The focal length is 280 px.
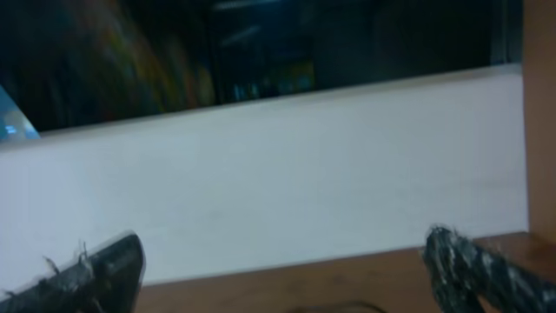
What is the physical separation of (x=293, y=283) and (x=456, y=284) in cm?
54.3

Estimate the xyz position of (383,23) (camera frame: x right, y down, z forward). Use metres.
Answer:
(0.264, -0.320, 0.683)

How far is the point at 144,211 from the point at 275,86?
1.410ft

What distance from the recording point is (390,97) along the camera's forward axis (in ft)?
2.044

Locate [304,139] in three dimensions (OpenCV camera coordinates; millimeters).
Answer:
(65, -35, 631)

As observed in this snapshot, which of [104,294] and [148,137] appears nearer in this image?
[104,294]

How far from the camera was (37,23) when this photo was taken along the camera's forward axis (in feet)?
2.164

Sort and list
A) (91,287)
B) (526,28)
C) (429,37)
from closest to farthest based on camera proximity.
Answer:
(91,287) < (526,28) < (429,37)

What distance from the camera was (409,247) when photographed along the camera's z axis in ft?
2.140

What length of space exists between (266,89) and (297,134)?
0.158 m

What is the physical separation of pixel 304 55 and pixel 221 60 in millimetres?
205

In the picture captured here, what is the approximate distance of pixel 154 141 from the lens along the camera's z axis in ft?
2.038

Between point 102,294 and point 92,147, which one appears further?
point 92,147

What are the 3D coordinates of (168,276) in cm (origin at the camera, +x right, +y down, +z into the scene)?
(-25.2, 28.6, 66.3)

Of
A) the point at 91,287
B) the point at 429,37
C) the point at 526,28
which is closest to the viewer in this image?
the point at 91,287

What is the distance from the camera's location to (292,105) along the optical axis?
621 mm

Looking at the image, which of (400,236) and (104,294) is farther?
(400,236)

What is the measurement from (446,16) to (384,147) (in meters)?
0.358

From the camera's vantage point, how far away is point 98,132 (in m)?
0.620

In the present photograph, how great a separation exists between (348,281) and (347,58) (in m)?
0.509

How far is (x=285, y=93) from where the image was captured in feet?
2.318

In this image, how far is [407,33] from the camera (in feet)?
2.242

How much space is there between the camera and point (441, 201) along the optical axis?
64.7cm
